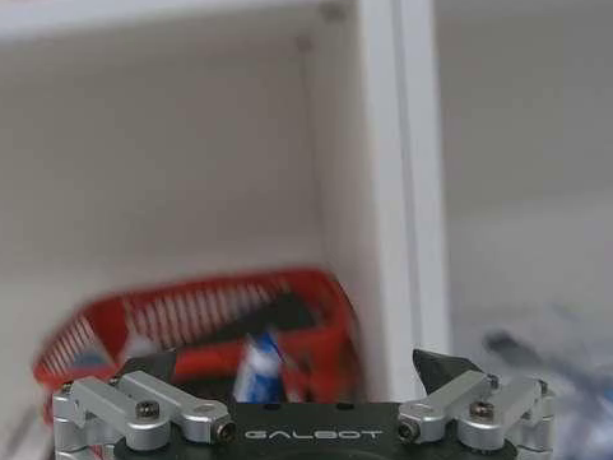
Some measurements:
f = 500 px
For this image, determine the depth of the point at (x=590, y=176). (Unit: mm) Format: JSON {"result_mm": 555}
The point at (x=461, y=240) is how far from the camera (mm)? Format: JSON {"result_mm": 555}
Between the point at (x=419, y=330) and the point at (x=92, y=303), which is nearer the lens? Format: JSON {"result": "point at (x=419, y=330)"}
